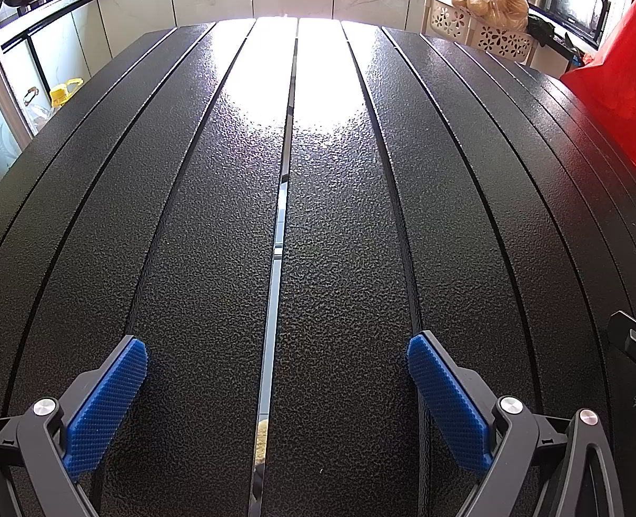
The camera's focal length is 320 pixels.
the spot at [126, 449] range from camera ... 9 cm
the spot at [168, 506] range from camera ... 8 cm
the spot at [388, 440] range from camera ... 10 cm
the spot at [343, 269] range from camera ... 14 cm
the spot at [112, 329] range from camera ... 11 cm
